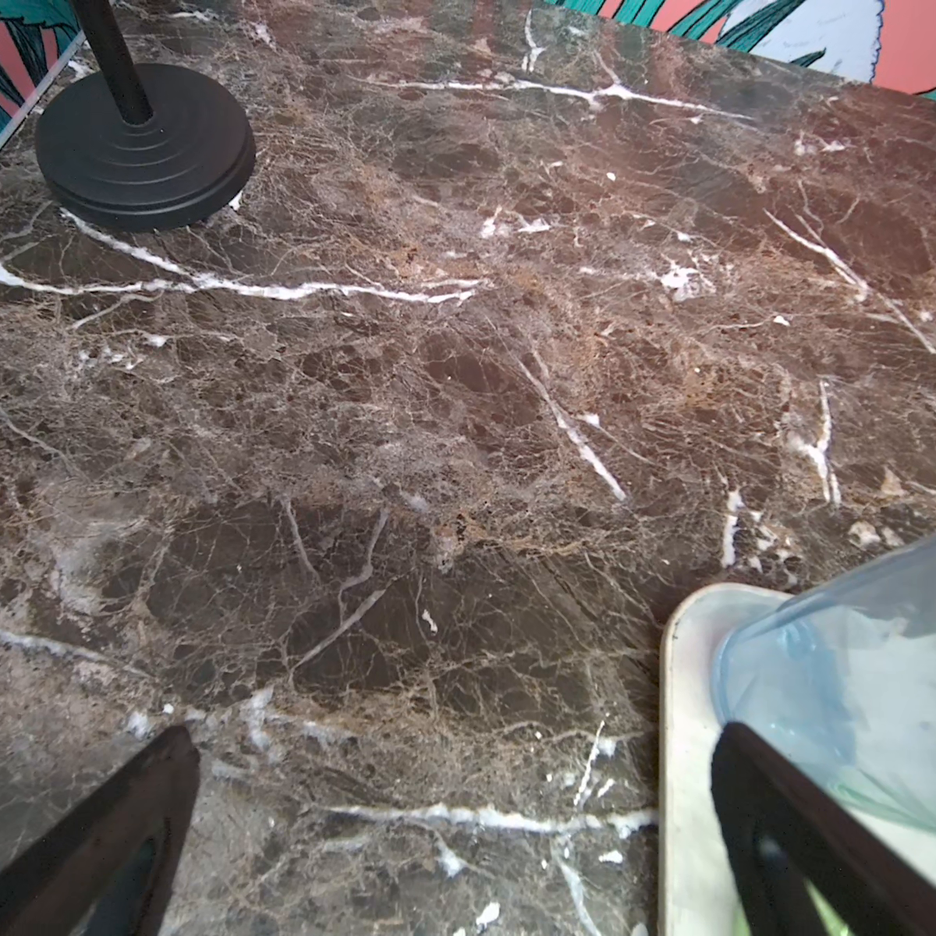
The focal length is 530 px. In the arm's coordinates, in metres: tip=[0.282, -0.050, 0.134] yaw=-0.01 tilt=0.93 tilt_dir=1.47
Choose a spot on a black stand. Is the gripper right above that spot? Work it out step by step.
Black stand: at (145, 144)
Going straight down, the gripper lands at: (403, 743)
Error right in the image ~ -0.151 m
Error up in the image ~ 0.272 m
Image right, in the arm's axes = (cos(yaw), sin(yaw)) = (cos(-0.01), sin(-0.01)) = (1.000, -0.010)
Image up, in the arm's axes = (-sin(yaw), cos(yaw)) = (0.010, 1.000)
Move = error right * image right + error up * image up = -0.151 * (1.000, -0.010) + 0.272 * (0.010, 1.000) = (-0.148, 0.274) m
Target = tip + move = (0.282, -0.050) + (-0.148, 0.274) = (0.134, 0.224) m
Distance to move = sqrt((-0.148)**2 + 0.274**2) = 0.311 m
Lined up (within 0.02 m)? 0.311 >= 0.02, so no
